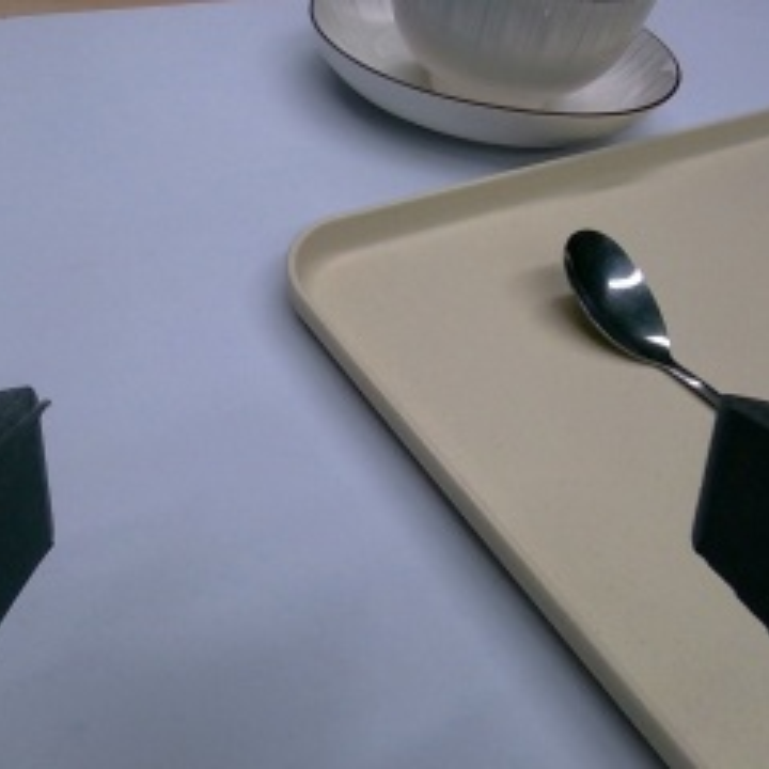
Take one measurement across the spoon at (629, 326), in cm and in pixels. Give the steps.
Physical size ≈ 2.1 cm
Endpoints: (607, 341), (658, 307)
Size in pixels = √((658 − 607)² + (341 − 307)²) = 61 px
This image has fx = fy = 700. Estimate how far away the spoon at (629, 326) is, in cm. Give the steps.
Distance from the camera = focal length × physical size ÷ size in pixels = 700 × 2.1 ÷ 61 = 24.1 cm
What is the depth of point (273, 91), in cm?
34.0
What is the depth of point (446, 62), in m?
0.300
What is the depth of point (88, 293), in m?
0.227
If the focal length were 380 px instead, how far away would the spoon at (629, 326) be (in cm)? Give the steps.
Distance from the camera = focal length × physical size ÷ size in pixels = 380 × 2.1 ÷ 61 = 13.1 cm
